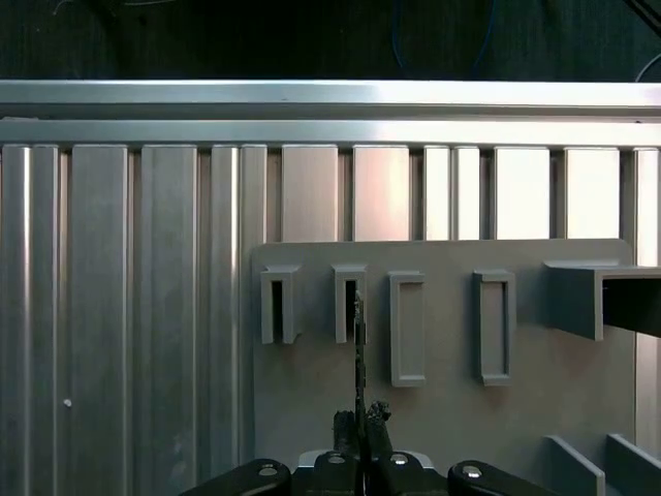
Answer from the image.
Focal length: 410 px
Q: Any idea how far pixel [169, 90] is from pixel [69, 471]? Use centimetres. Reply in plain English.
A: Just about 22.3 centimetres.
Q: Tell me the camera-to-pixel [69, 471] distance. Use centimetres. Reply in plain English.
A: Close to 23.0 centimetres.
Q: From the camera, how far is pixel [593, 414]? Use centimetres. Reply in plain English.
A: Approximately 22.3 centimetres.
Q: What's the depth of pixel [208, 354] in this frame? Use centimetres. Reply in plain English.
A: 22.8 centimetres.
